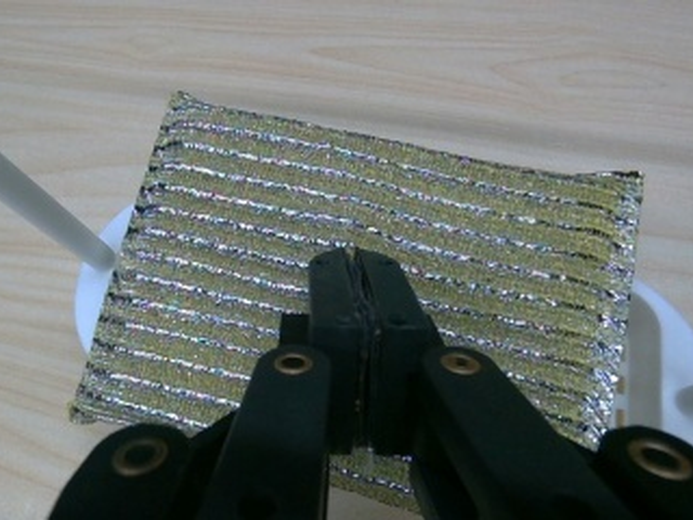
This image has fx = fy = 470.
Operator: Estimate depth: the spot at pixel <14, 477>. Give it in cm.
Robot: 13.6 cm
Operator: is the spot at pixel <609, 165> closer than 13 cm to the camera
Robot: no
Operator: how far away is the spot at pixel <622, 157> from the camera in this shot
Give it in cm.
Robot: 17.5 cm
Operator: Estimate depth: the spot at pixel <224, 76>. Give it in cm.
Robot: 19.6 cm
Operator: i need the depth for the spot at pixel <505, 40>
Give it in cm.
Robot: 19.8 cm
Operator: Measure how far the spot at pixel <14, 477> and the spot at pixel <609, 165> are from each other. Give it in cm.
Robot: 22.2 cm
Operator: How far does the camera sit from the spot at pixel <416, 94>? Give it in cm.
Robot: 18.9 cm
